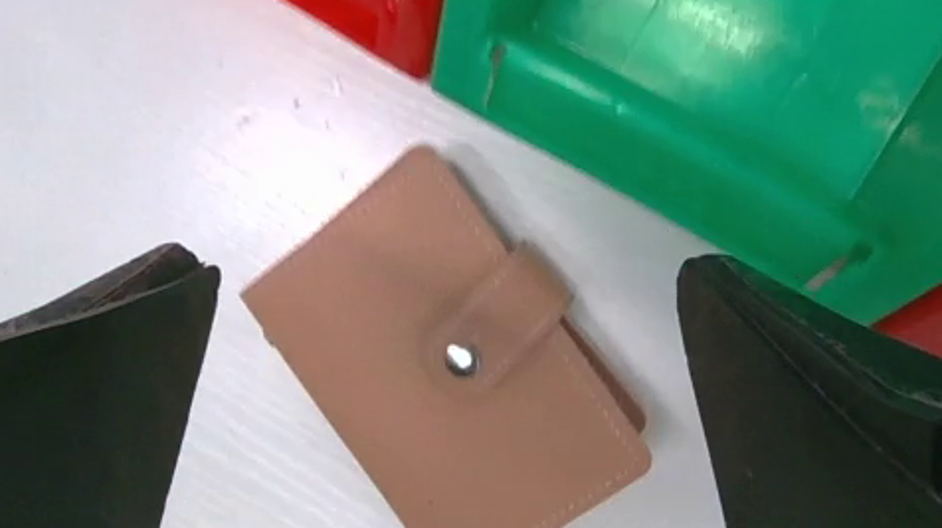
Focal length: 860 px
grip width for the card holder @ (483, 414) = 104 millimetres
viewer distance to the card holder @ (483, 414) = 233 millimetres
